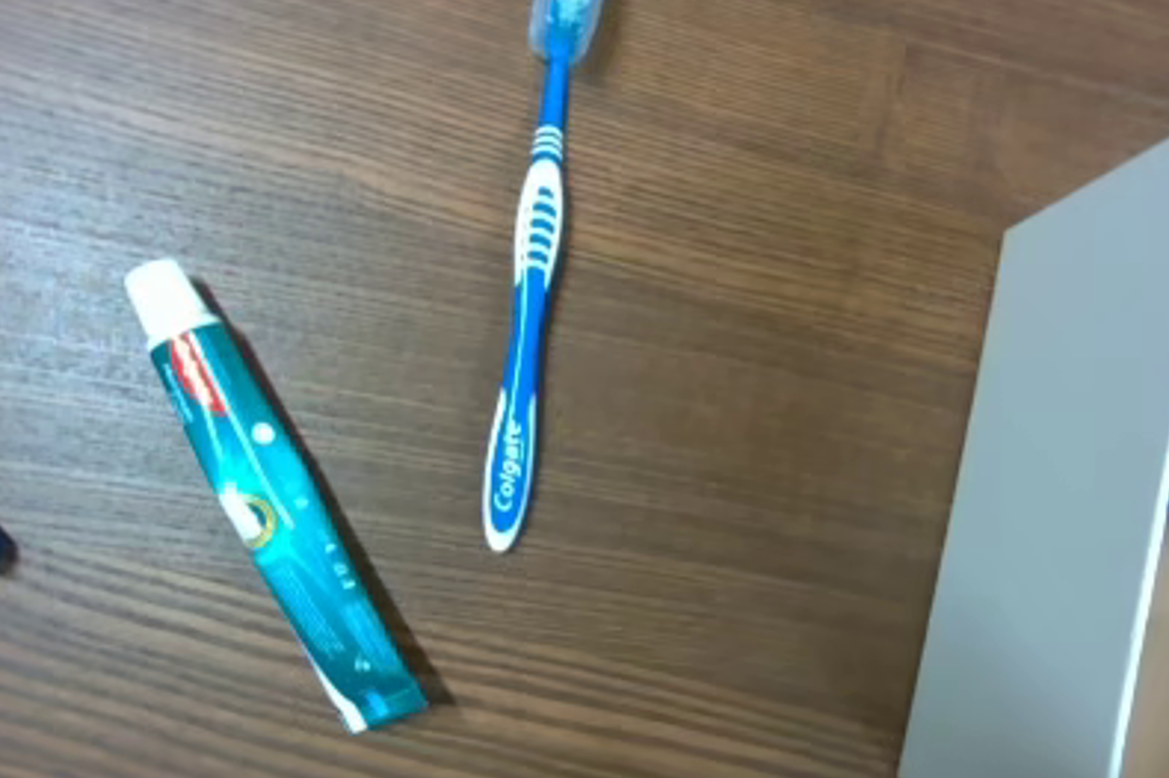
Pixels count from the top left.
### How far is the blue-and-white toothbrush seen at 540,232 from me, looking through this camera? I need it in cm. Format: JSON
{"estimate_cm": 28}

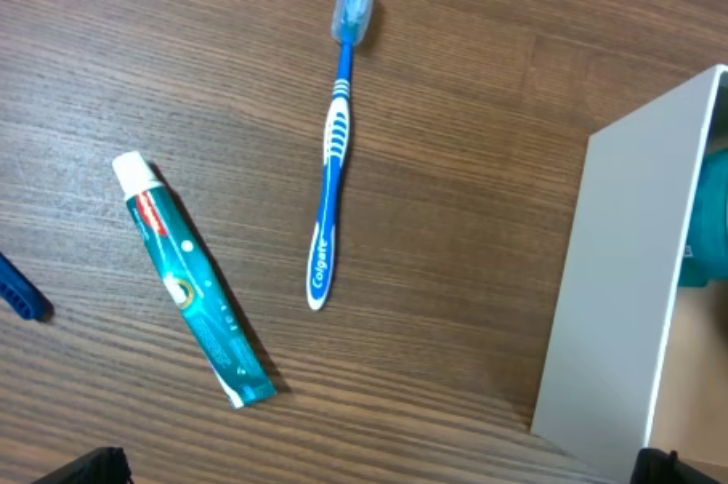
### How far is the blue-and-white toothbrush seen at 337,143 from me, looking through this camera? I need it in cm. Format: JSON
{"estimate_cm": 28}

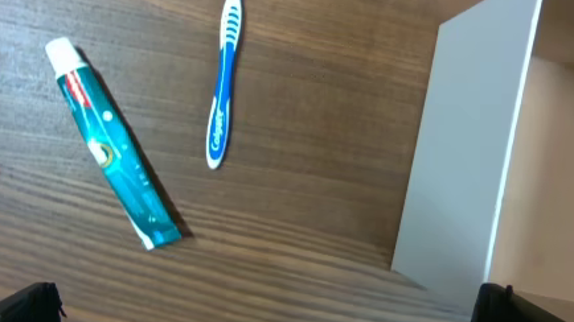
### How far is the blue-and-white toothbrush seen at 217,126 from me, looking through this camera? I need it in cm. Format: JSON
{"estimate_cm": 28}

